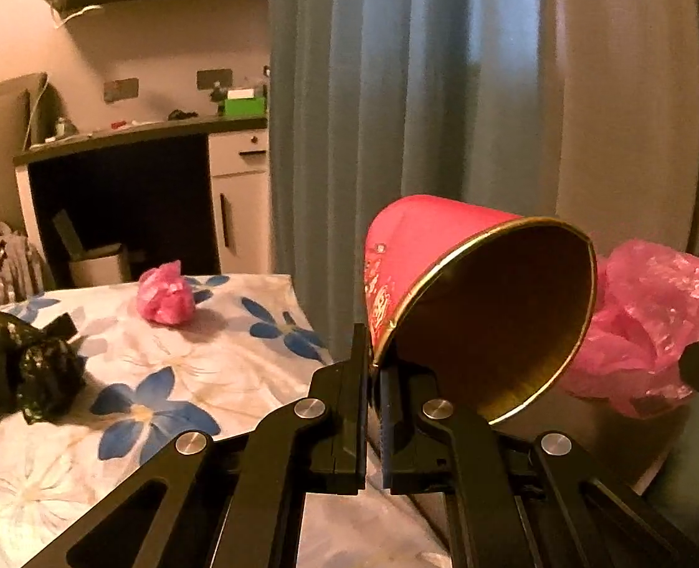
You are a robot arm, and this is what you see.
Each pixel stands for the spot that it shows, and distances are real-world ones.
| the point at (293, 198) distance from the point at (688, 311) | 102cm |
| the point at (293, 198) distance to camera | 105cm |
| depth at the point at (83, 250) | 128cm |
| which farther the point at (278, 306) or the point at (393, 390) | the point at (278, 306) |
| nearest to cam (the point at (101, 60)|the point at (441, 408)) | the point at (441, 408) |
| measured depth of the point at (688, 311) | 11cm |
